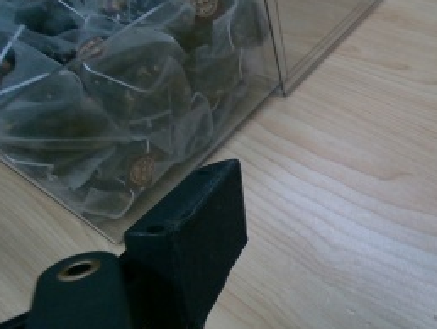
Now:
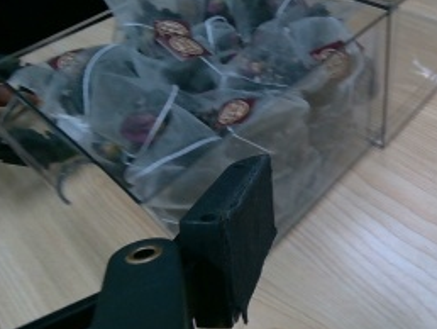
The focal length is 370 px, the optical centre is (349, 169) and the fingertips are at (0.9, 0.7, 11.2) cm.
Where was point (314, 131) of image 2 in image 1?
[194, 74]
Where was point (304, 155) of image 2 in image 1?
[186, 98]
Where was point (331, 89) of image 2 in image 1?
[206, 28]
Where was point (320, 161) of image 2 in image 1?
[211, 108]
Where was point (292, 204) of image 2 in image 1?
[181, 152]
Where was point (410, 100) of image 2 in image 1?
[314, 51]
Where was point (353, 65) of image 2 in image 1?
[226, 3]
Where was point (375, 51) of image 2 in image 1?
out of view
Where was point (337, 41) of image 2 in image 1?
out of view
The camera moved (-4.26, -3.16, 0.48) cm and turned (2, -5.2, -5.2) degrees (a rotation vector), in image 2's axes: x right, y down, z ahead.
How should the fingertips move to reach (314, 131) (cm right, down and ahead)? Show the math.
In image 1: (194, 74)
Lens distortion: small
Corrected for the turn = (194, 74) rotated by (-2, 5.2, 5.2) degrees = (241, 79)
Shift in x = 241 - 314 = -73 px
Pixels from centre = 241 - 349 = -108 px
Depth = (focal length * move right - pixels from centre * move ahead) / shift = (370 * (-4.26) - (-108) * 0.48) / (-73) = (-1576.2 - (-51.84)) / (-73) = -1524.36 / (-73) = 20.9 cm
Right of the camera = (x - centre x) * depth / focal length = (314 - 349) * 20.9 / 370 = -2.0 cm
Down from the camera = (y - centre y) * depth / focal length = (131 - 169) * 20.9 / 370 = -2.1 cm
Offset = (right, down, depth) - fingertips = (-2.0, -2.1, 20.9) - (0.9, 0.7, 11.2) = (-2.9, -2.8, 9.7) cm
Between the fingers? no
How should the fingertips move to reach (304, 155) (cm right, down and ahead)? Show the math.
In image 1: (186, 98)
Lens distortion: small
Corrected for the turn = (186, 98) rotated by (-2, 5.2, 5.2) degrees = (232, 101)
Shift in x = 232 - 304 = -72 px
Pixels from centre = 232 - 349 = -117 px
Depth = (focal length * move right - pixels from centre * move ahead) / shift = (370 * (-4.26) - (-117) * 0.48) / (-72) = (-1576.2 - (-56.16)) / (-72) = -1520.04 / (-72) = 21.1 cm
Right of the camera = (x - centre x) * depth / focal length = (304 - 349) * 21.1 / 370 = -2.6 cm
Down from the camera = (y - centre y) * depth / focal length = (155 - 169) * 21.1 / 370 = -0.8 cm
Offset = (right, down, depth) - fingertips = (-2.6, -0.8, 21.1) - (0.9, 0.7, 11.2) = (-3.5, -1.5, 9.9) cm
Between the fingers? no
